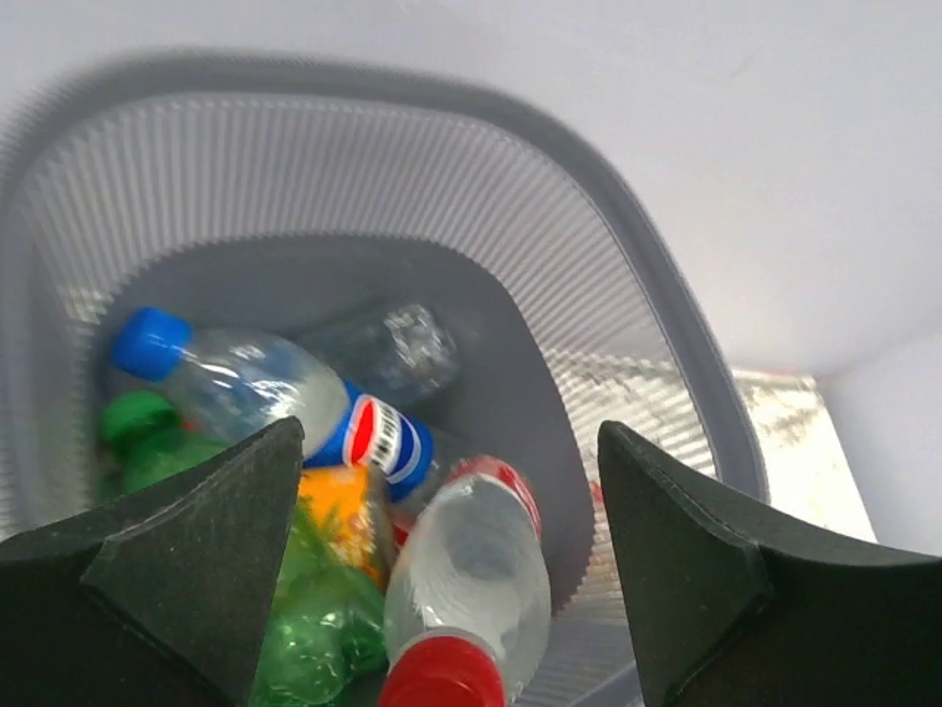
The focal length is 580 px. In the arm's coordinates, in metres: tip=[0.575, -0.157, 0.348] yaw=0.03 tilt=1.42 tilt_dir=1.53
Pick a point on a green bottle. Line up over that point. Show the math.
Green bottle: pixel (144, 438)
Spot straight below the gripper: (337, 537)
Error right in the image ≈ -0.082 m
Error up in the image ≈ 0.034 m
Image right, in the arm's axes = (cos(yaw), sin(yaw)) = (cos(0.03), sin(0.03)) = (1.000, 0.030)
Image up, in the arm's axes = (-sin(yaw), cos(yaw)) = (-0.030, 1.000)
Move = error right * image right + error up * image up = -0.082 * (1.000, 0.030) + 0.034 * (-0.030, 1.000) = (-0.083, 0.032) m
Goal = tip + move = (0.575, -0.157) + (-0.083, 0.032) = (0.492, -0.125) m
Distance to move = sqrt((-0.083)^2 + 0.032^2) = 0.089 m
Lined up already (within 0.02 m)? 0.089 >= 0.02, so no
